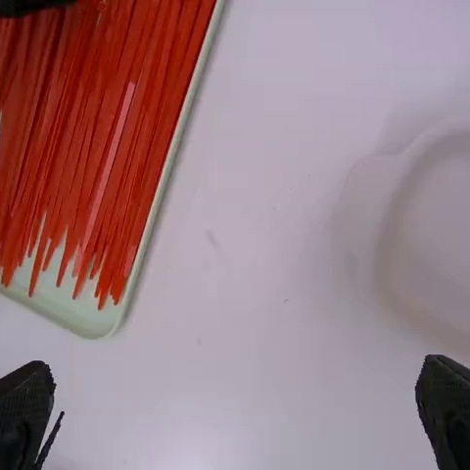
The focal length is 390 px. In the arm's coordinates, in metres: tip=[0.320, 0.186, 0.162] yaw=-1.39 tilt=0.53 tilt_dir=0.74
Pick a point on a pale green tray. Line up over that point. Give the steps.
Pale green tray: pixel (79, 315)
Spot straight below the gripper: (318, 284)
Gap right in the image ~ -0.210 m
Gap up in the image ~ -0.032 m
Image right, in the arm's axes = (cos(yaw), sin(yaw)) = (cos(-1.39), sin(-1.39)) = (0.180, -0.984)
Image up, in the arm's axes = (-sin(yaw), cos(yaw)) = (0.984, 0.180)
Move = gap right * image right + gap up * image up = -0.210 * (0.180, -0.984) + (-0.032) * (0.984, 0.180) = (-0.069, 0.201) m
New position = tip + move = (0.320, 0.186) + (-0.069, 0.201) = (0.251, 0.387) m
Distance to move = sqrt((-0.069)**2 + 0.201**2) = 0.213 m
Lined up before moving (within 0.02 m)? 0.213 >= 0.02, so no
